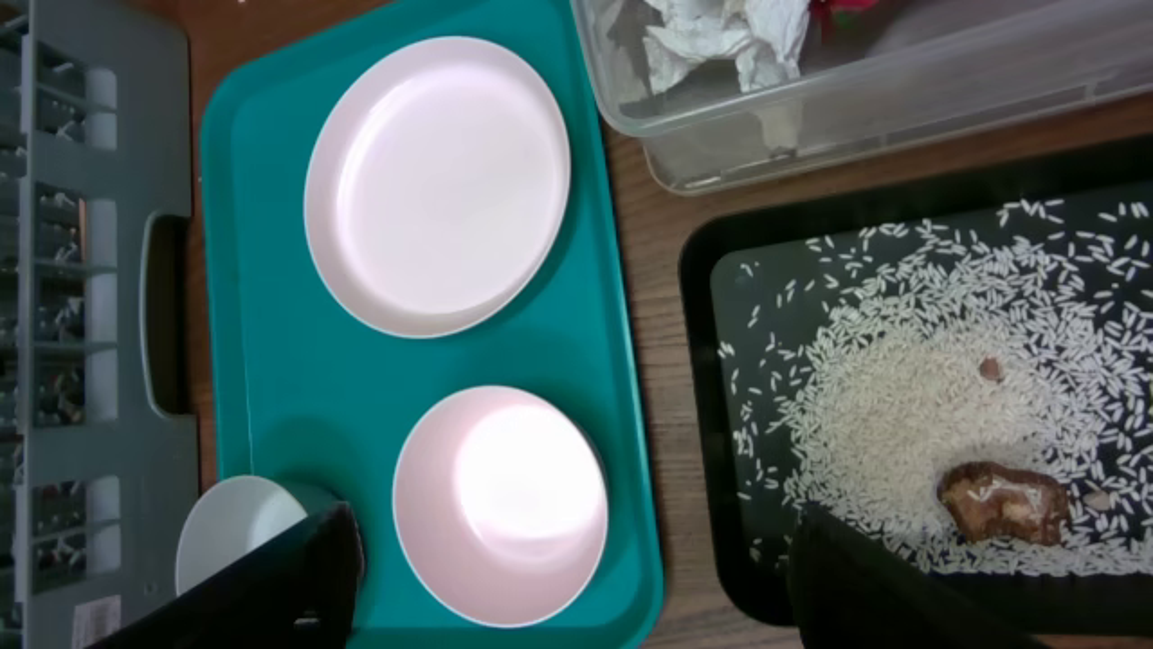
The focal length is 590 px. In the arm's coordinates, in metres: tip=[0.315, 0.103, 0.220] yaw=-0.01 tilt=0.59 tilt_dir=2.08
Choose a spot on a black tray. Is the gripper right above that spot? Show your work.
Black tray: at (1051, 604)
Going straight down, the gripper lands at: (707, 422)
Offset right in the picture ≈ 0.147 m
Offset up in the picture ≈ -0.074 m
Picture right, in the arm's axes = (cos(yaw), sin(yaw)) = (cos(-0.01), sin(-0.01)) = (1.000, -0.010)
Picture up, in the arm's axes = (-sin(yaw), cos(yaw)) = (0.010, 1.000)
Move = offset right · picture right + offset up · picture up = 0.147 · (1.000, -0.010) + (-0.074) · (0.010, 1.000) = (0.146, -0.075) m
Goal = tip + move = (0.315, 0.103) + (0.146, -0.075) = (0.461, 0.028) m
Length of the move = √(0.146² + (-0.075)²) = 0.164 m
Lined up (within 0.02 m)? 0.164 ≥ 0.02, so no
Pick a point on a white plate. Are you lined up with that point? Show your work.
White plate: at (438, 164)
Going straight down, the gripper lands at: (707, 422)
Offset right in the picture ≈ -0.167 m
Offset up in the picture ≈ 0.154 m
Picture right, in the arm's axes = (cos(yaw), sin(yaw)) = (cos(-0.01), sin(-0.01)) = (1.000, -0.010)
Picture up, in the arm's axes = (-sin(yaw), cos(yaw)) = (0.010, 1.000)
Move = offset right · picture right + offset up · picture up = -0.167 · (1.000, -0.010) + 0.154 · (0.010, 1.000) = (-0.165, 0.156) m
Goal = tip + move = (0.315, 0.103) + (-0.165, 0.156) = (0.150, 0.259) m
Length of the move = √((-0.165)² + 0.156²) = 0.227 m
Lined up (within 0.02 m)? 0.227 ≥ 0.02, so no
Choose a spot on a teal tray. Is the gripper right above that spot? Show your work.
Teal tray: at (326, 384)
Going straight down, the gripper lands at: (707, 422)
Offset right in the picture ≈ -0.252 m
Offset up in the picture ≈ 0.013 m
Picture right, in the arm's axes = (cos(yaw), sin(yaw)) = (cos(-0.01), sin(-0.01)) = (1.000, -0.010)
Picture up, in the arm's axes = (-sin(yaw), cos(yaw)) = (0.010, 1.000)
Move = offset right · picture right + offset up · picture up = -0.252 · (1.000, -0.010) + 0.013 · (0.010, 1.000) = (-0.252, 0.016) m
Goal = tip + move = (0.315, 0.103) + (-0.252, 0.016) = (0.063, 0.119) m
Length of the move = √((-0.252)² + 0.016²) = 0.253 m
Lined up (within 0.02 m)? 0.253 ≥ 0.02, so no
